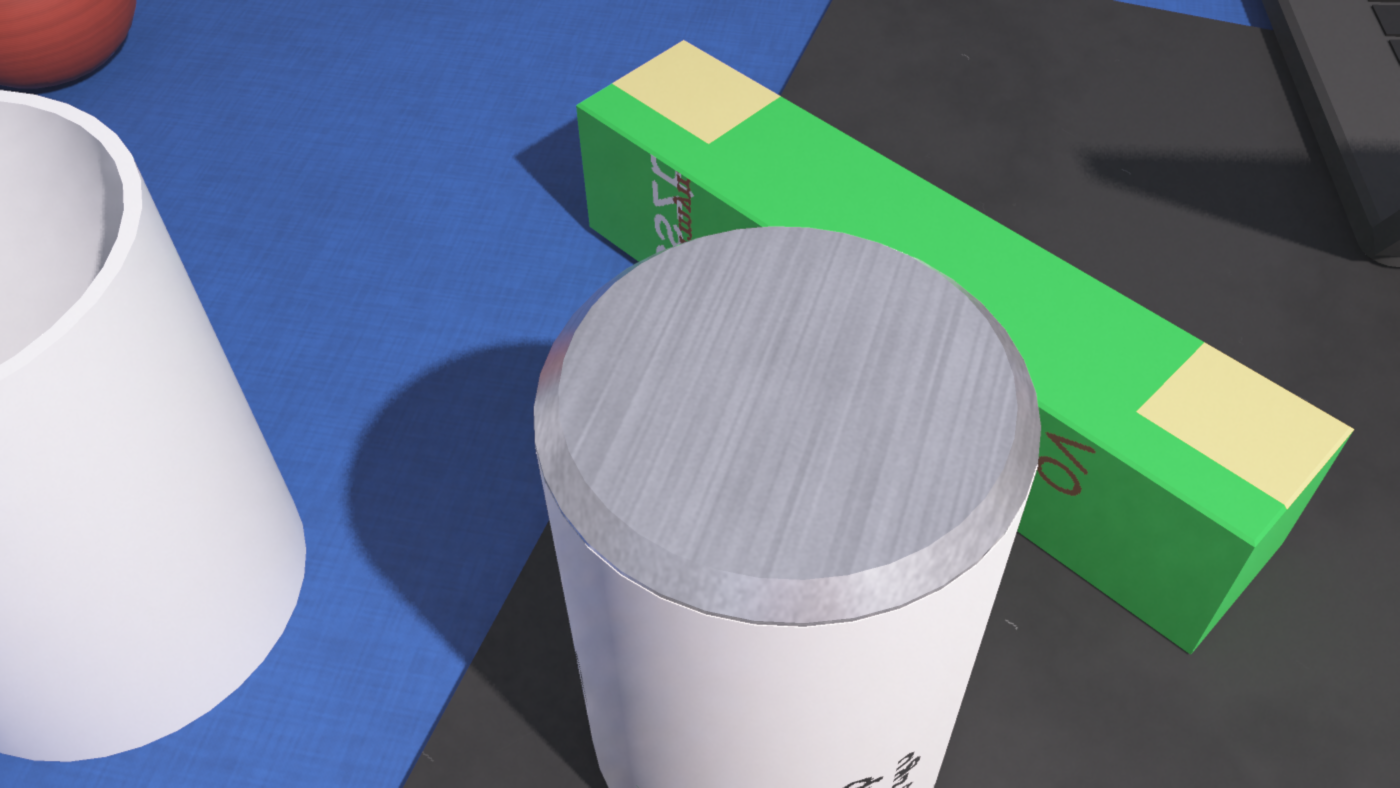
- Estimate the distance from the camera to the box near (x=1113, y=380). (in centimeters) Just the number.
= 26.6
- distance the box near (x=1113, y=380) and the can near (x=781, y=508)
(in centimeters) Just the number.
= 12.6
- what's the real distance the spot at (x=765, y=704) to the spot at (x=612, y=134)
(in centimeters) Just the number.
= 18.5
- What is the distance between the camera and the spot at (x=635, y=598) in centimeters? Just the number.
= 17.0
